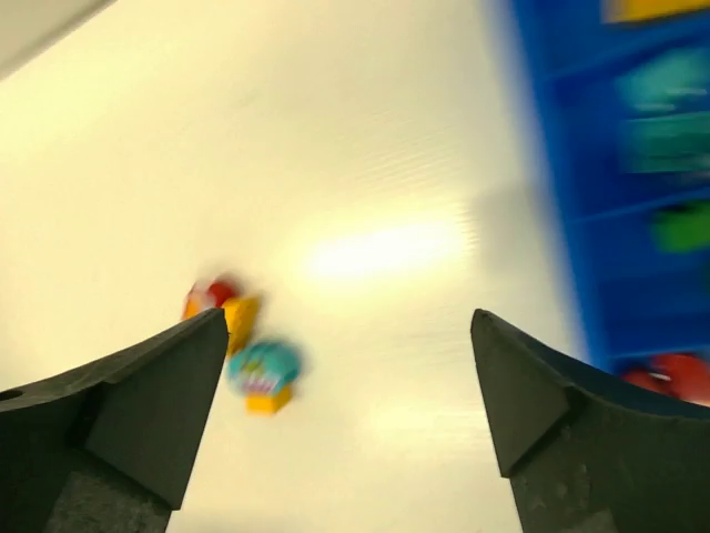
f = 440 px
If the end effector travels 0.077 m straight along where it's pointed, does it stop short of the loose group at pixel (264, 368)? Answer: Yes
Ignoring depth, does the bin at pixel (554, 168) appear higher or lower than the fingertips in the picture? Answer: Higher
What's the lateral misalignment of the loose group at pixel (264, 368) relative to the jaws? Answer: Left: 0.087 m
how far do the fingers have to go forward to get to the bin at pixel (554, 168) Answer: 0.120 m
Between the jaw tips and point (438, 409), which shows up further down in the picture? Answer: Point (438, 409)
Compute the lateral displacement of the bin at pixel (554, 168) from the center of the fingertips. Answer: Right: 0.113 m
